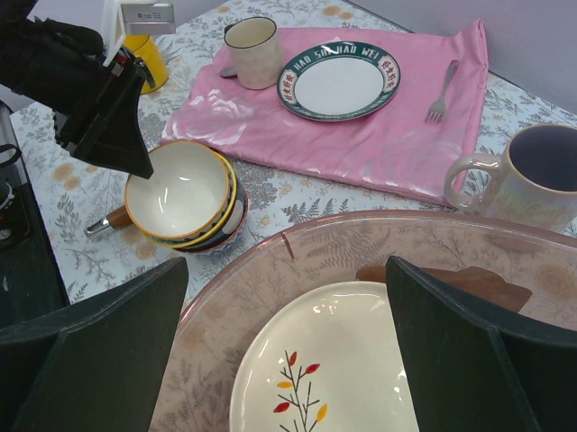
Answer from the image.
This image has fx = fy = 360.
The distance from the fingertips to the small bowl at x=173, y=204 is 27.5 centimetres.
